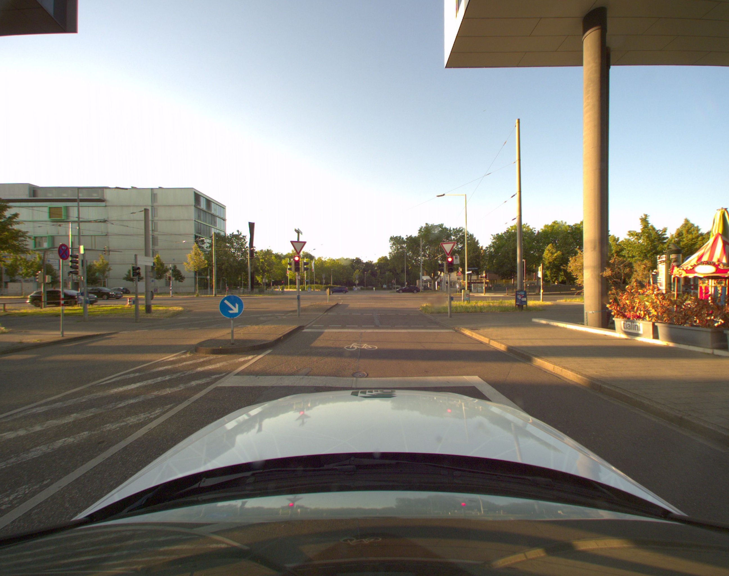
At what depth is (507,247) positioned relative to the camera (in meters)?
65.6

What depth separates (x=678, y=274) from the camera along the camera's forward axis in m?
7.65

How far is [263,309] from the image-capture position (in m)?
19.6

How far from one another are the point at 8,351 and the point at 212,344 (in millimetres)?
5978

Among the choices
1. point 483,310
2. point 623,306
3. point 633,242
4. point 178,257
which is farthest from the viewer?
point 178,257

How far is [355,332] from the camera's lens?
9.51 meters

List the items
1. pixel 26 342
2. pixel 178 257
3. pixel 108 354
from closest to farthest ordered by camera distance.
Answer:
pixel 108 354 → pixel 26 342 → pixel 178 257

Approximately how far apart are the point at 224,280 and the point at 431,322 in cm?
7193

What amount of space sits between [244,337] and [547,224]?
75.8m

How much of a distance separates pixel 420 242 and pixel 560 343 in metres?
59.0

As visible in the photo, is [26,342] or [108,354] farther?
[26,342]

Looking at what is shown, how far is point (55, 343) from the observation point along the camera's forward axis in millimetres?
8757

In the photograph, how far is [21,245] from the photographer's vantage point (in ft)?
81.0

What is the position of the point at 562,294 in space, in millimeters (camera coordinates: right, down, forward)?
(24894, 980, 35252)

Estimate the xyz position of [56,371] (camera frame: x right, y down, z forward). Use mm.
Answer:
(-6313, 1697, 5507)

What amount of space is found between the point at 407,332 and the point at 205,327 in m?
8.53

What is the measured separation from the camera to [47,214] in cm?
6738

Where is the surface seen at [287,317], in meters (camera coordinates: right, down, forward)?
(-4.34, 1.60, 14.36)

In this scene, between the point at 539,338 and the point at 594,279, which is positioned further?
the point at 594,279

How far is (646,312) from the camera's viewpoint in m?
6.95

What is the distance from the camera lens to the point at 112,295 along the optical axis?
110 feet

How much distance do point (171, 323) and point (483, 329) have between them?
1433cm

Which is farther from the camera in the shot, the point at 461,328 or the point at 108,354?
the point at 461,328
